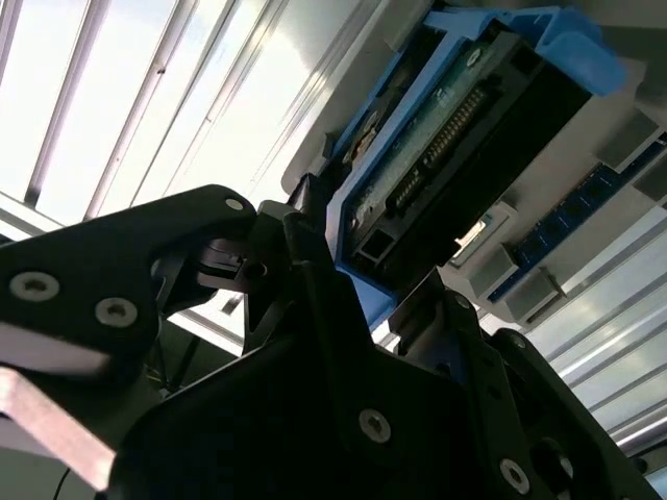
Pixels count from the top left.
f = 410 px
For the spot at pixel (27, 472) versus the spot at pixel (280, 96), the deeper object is the spot at pixel (27, 472).
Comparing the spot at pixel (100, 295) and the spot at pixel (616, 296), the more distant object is the spot at pixel (616, 296).
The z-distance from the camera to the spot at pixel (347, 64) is 231 mm.
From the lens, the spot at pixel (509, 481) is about 68 mm away.
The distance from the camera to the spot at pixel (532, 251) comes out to 262 mm.
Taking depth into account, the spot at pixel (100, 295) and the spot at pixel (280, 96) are 200 mm apart.
